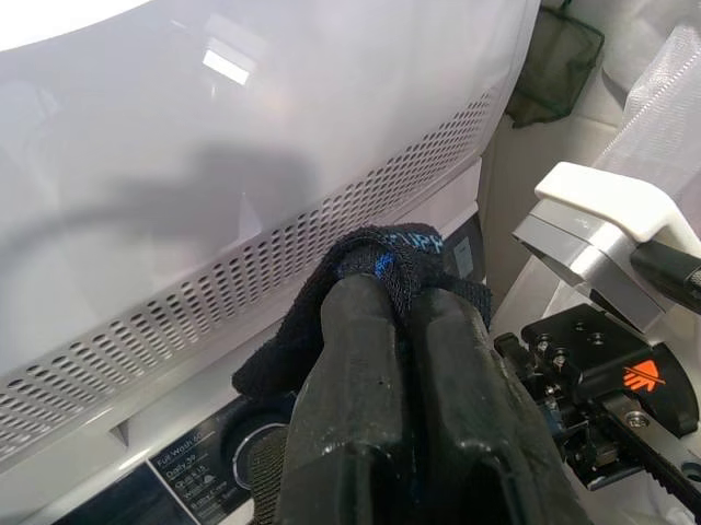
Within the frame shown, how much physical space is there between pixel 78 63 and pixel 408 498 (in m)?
0.12

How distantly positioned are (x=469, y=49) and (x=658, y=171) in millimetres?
173

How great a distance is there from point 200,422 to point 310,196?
6.82 inches

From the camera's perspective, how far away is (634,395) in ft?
0.44

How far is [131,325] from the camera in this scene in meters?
0.17

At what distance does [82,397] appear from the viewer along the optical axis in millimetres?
197

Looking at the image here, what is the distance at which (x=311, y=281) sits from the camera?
0.374ft

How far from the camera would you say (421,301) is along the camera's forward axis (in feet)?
0.29

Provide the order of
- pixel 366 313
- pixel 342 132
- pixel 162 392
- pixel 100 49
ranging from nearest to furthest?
1. pixel 366 313
2. pixel 100 49
3. pixel 342 132
4. pixel 162 392

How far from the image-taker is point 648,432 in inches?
4.68

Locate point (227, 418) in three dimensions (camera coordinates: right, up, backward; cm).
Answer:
(-8.2, -10.1, -28.7)

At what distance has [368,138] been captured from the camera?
19.4cm

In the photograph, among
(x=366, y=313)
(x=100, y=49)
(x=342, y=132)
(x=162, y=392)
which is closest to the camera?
(x=366, y=313)

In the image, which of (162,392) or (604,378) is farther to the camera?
(162,392)

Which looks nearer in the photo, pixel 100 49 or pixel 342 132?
pixel 100 49

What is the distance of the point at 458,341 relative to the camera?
0.07m

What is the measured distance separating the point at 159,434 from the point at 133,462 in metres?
0.02

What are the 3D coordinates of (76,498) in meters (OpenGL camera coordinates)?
(-0.159, -0.135, -0.253)

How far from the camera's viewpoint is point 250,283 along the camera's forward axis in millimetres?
215

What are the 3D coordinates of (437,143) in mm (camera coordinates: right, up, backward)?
(45, 65, -244)

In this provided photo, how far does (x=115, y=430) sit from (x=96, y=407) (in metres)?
0.04

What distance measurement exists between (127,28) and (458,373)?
0.381ft
